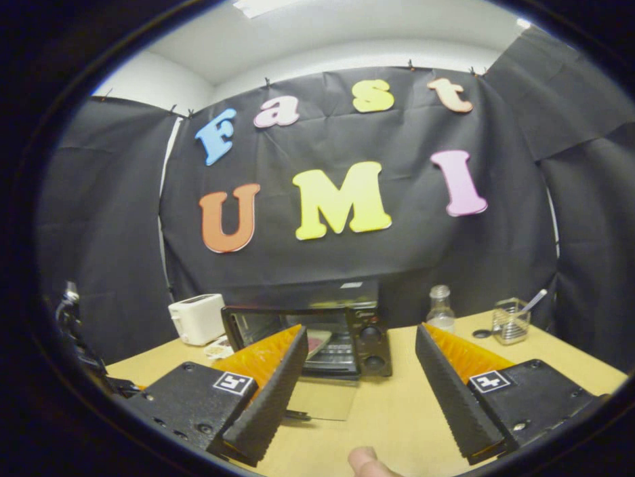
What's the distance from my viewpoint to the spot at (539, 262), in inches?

19.7

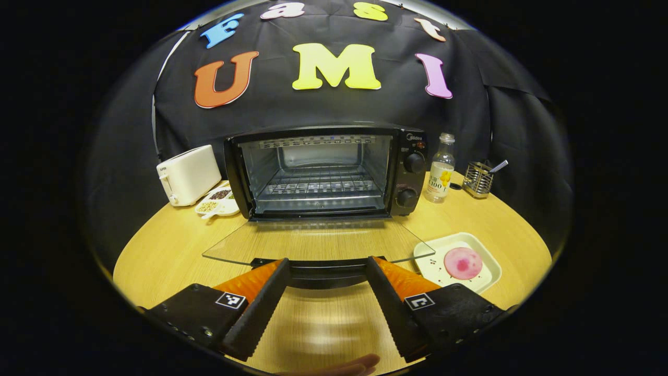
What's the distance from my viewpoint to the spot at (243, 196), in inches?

10.3

